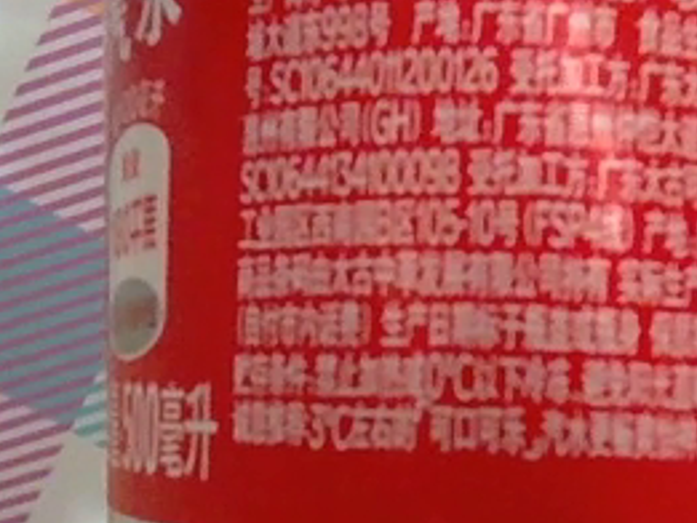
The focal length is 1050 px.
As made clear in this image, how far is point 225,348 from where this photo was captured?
0.054m

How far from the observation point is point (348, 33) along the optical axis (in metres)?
0.052

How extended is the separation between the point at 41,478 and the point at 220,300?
18.75 inches

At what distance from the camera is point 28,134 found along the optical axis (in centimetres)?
49.6

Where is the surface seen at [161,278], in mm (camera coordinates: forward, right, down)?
(59, -10, 1)

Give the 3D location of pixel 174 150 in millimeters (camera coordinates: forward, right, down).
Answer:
(59, -9, -6)

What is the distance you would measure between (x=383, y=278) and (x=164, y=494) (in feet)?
0.061

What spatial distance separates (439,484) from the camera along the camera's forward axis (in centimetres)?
4.9

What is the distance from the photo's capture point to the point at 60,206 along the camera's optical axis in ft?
1.624

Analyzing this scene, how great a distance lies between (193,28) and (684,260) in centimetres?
2.9

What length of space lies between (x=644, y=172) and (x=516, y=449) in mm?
15

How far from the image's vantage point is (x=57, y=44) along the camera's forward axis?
0.493 metres

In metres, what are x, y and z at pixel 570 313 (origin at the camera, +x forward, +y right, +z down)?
(0.049, 0.010, 0.002)

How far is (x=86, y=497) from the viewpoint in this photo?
19.56 inches

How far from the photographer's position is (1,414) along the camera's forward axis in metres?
0.502

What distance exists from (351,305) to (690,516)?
0.019 m

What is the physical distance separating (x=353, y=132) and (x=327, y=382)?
0.040 ft

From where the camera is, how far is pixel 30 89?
1.625 feet
